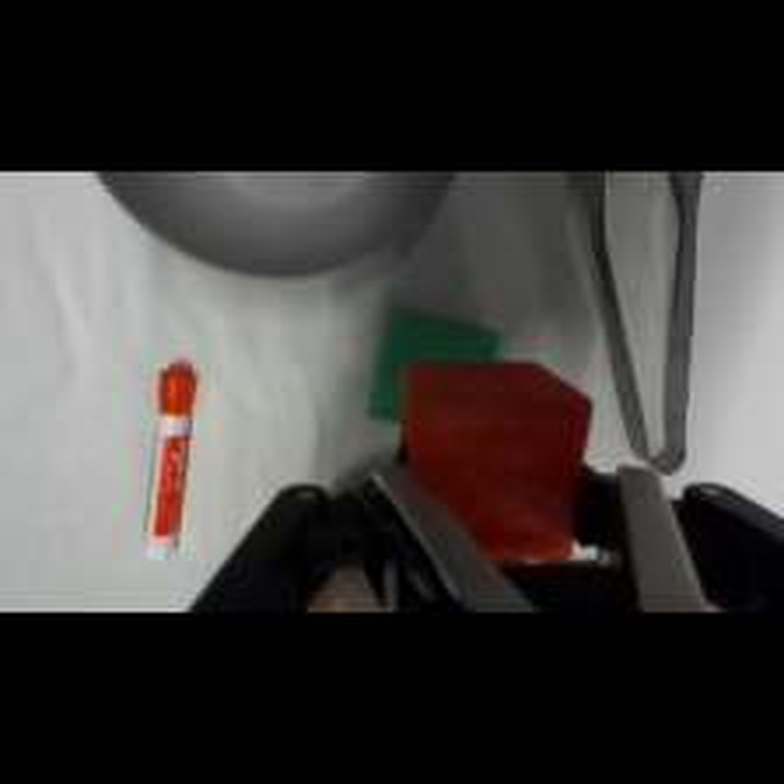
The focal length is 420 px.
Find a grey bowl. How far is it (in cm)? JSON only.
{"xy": [281, 218], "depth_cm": 23.6}
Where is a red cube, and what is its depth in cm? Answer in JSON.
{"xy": [495, 456], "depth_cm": 12.3}
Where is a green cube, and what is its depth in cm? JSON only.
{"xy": [418, 351], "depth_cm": 20.2}
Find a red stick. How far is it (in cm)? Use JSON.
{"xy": [169, 460], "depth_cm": 25.7}
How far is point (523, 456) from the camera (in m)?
0.123
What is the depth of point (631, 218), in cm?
23.9
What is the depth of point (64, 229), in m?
0.242
